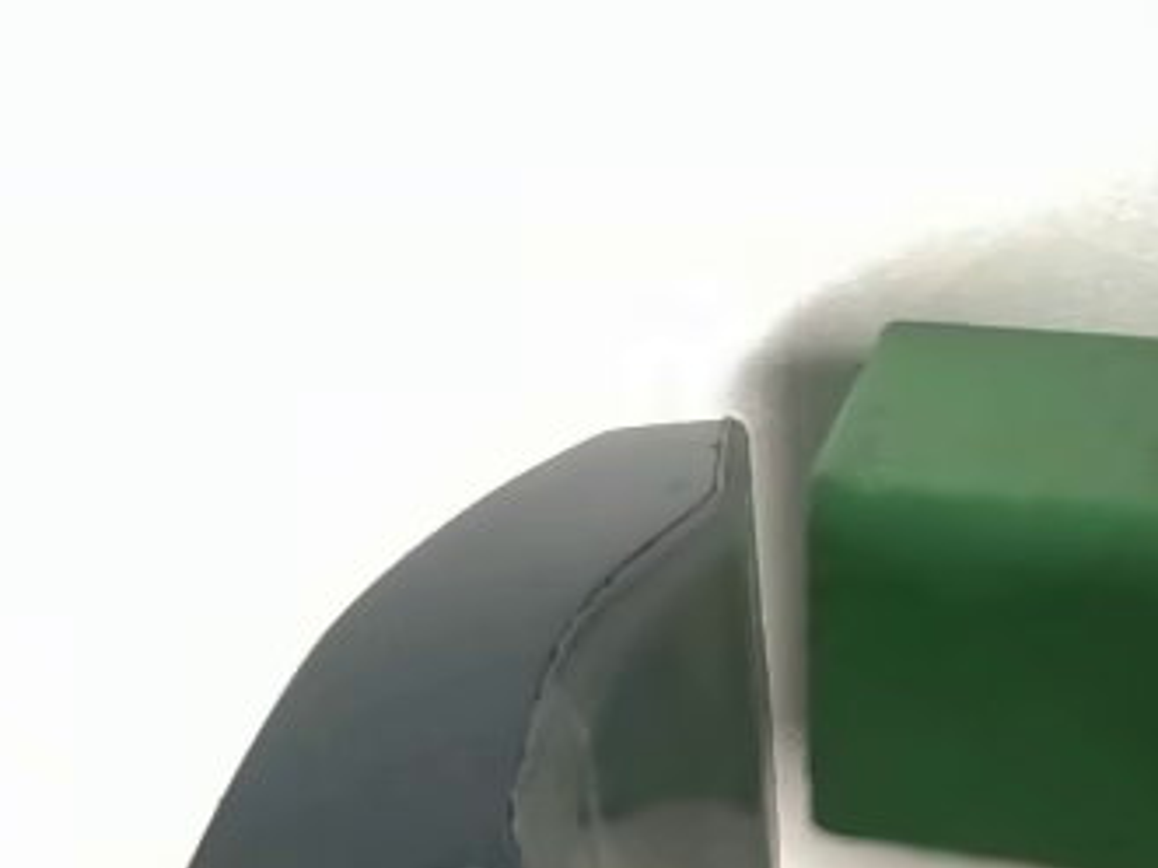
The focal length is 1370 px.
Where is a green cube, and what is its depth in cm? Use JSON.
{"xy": [1044, 509], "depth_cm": 11.2}
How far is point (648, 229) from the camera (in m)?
0.151
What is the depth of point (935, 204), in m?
0.141
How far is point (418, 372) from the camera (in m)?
0.168
